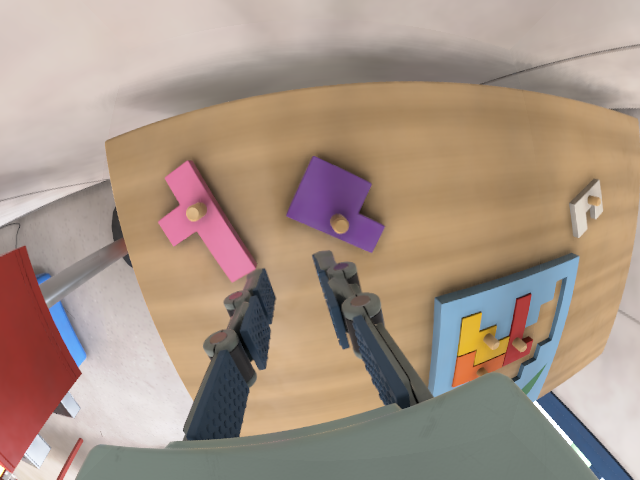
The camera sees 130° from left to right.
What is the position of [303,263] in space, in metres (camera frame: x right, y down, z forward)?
(-0.015, 0.022, 0.256)

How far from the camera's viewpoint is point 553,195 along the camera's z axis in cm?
26.9

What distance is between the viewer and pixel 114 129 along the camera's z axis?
11.70 inches

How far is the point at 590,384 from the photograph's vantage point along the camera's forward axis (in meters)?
0.529

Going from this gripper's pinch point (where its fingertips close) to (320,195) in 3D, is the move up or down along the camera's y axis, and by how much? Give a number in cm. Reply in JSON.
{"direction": "up", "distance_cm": 6.7}

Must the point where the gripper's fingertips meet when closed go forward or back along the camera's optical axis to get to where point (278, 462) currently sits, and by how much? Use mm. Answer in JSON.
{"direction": "back", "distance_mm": 132}

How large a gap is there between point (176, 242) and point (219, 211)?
50mm

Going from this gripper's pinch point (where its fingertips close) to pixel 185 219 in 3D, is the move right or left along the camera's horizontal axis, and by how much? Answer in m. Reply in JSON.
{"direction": "left", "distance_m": 0.100}

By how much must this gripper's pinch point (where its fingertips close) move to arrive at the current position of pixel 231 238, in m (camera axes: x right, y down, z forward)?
(-0.060, -0.032, 0.064)

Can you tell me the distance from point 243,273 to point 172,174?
0.349 feet

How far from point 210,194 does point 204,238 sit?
0.038 meters

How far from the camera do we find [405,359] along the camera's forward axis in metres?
0.082

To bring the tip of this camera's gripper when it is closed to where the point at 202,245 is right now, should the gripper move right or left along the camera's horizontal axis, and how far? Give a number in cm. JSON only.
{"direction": "left", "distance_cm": 9.2}

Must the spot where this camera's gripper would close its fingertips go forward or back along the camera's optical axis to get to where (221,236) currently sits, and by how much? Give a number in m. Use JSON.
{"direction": "forward", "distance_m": 0.063}

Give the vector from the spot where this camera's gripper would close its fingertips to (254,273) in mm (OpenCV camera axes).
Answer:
(-26, -9, 7)

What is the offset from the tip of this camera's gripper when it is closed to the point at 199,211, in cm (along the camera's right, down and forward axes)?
(-7.8, -5.3, 3.7)

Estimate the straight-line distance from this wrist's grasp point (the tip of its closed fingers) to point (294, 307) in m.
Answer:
0.107

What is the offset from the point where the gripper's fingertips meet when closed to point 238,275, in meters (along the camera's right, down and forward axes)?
(-0.056, 0.001, 0.073)

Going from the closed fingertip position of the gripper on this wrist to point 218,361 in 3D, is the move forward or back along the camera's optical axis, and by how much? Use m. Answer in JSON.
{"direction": "back", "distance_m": 0.073}

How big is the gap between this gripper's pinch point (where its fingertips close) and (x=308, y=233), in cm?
9.0
